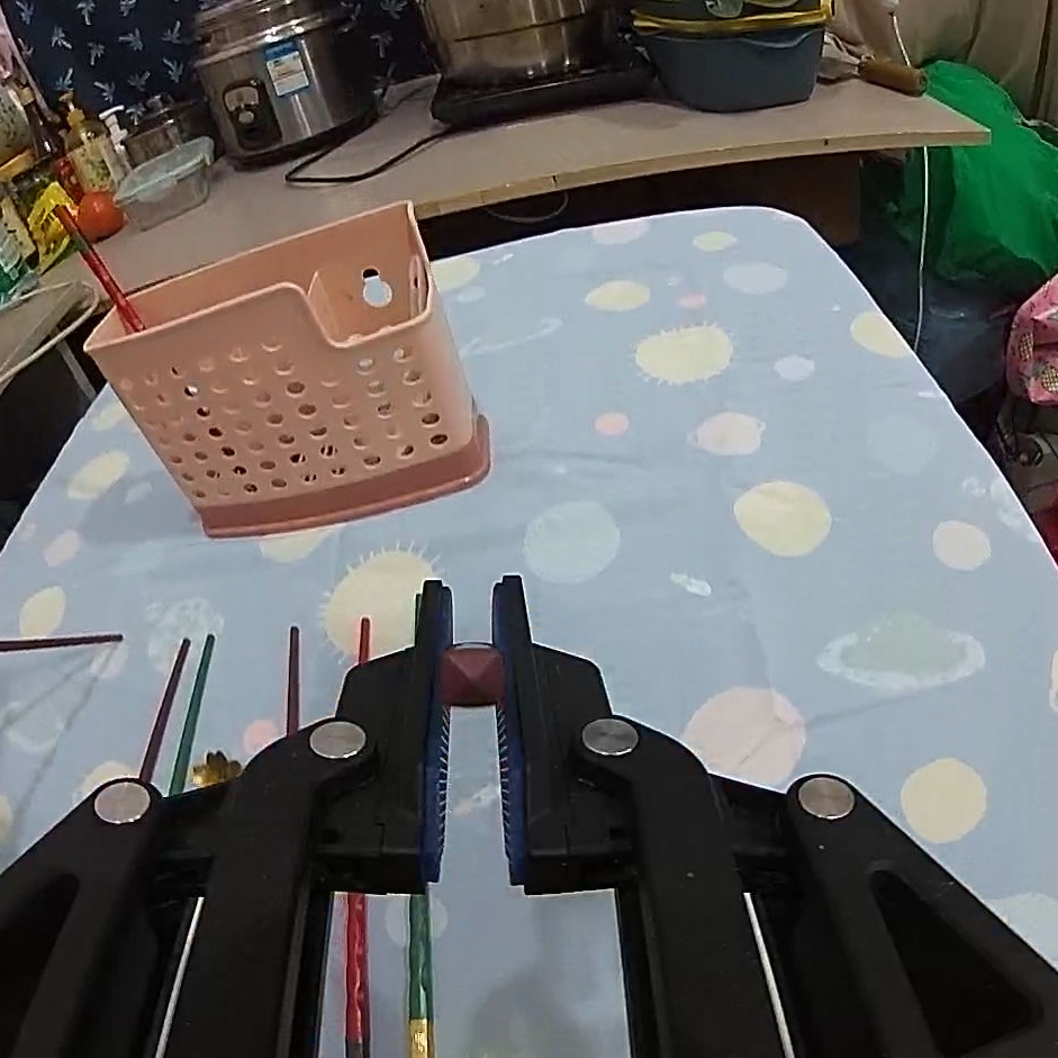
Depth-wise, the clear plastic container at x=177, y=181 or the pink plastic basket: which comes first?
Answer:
Closer: the pink plastic basket
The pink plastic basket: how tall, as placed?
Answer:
Its top is 0.144 metres up.
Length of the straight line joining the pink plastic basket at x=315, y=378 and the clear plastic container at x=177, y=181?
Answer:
Close to 0.690 metres.
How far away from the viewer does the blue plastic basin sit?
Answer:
Maybe 0.637 metres.
